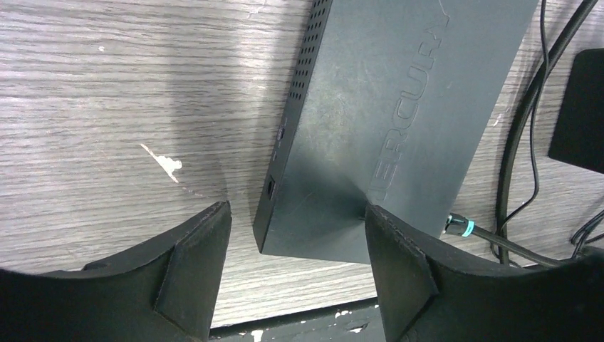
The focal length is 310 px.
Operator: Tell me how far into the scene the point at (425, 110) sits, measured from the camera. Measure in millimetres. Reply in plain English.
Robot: From the lens, the point at (425, 110) is about 143 millimeters away.
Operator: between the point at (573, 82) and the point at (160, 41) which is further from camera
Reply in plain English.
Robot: Ranking the point at (573, 82) and the point at (160, 41) by depth, the farther comes out as the point at (573, 82).
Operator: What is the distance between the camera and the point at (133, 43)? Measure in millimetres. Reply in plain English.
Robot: The point at (133, 43) has a depth from the camera of 123 millimeters.
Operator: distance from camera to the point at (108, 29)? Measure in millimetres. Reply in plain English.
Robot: Along the camera's viewing axis, the point at (108, 29) is 120 millimeters out.
